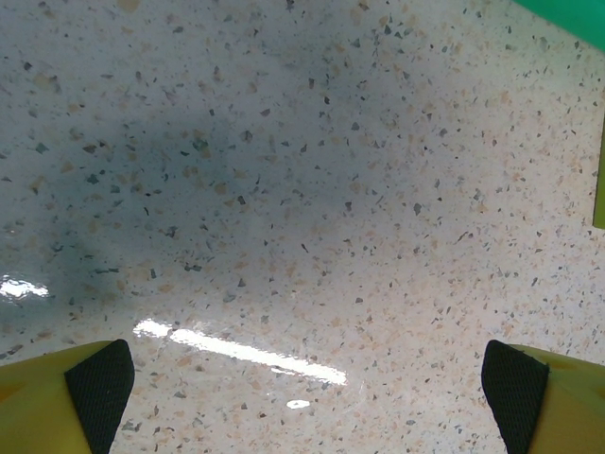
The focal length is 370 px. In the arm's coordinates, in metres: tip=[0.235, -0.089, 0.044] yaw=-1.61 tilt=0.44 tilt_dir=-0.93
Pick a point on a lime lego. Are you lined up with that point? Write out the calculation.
Lime lego: pixel (600, 181)
Going straight down, the gripper lands at: (273, 308)
Error right in the picture ≈ 0.144 m
Error up in the picture ≈ 0.039 m
Picture right, in the arm's axes = (cos(yaw), sin(yaw)) = (cos(-1.61), sin(-1.61)) = (-0.039, -0.999)
Picture up, in the arm's axes = (-sin(yaw), cos(yaw)) = (0.999, -0.039)
Move = error right × picture right + error up × picture up = 0.144 × (-0.039, -0.999) + 0.039 × (0.999, -0.039) = (0.033, -0.145) m
Goal = tip + move = (0.235, -0.089) + (0.033, -0.145) = (0.268, -0.234) m
Length of the move = √(0.033² + (-0.145)²) = 0.149 m
Lined up (within 0.02 m)? 0.149 ≥ 0.02, so no
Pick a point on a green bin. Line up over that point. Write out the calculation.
Green bin: pixel (567, 19)
Going straight down, the gripper lands at: (273, 308)
Error right in the picture ≈ 0.112 m
Error up in the picture ≈ 0.099 m
Picture right, in the arm's axes = (cos(yaw), sin(yaw)) = (cos(-1.61), sin(-1.61)) = (-0.039, -0.999)
Picture up, in the arm's axes = (-sin(yaw), cos(yaw)) = (0.999, -0.039)
Move = error right × picture right + error up × picture up = 0.112 × (-0.039, -0.999) + 0.099 × (0.999, -0.039) = (0.095, -0.116) m
Goal = tip + move = (0.235, -0.089) + (0.095, -0.116) = (0.330, -0.205) m
Length of the move = √(0.095² + (-0.116)²) = 0.150 m
Lined up before moving (within 0.02 m)? 0.150 ≥ 0.02, so no
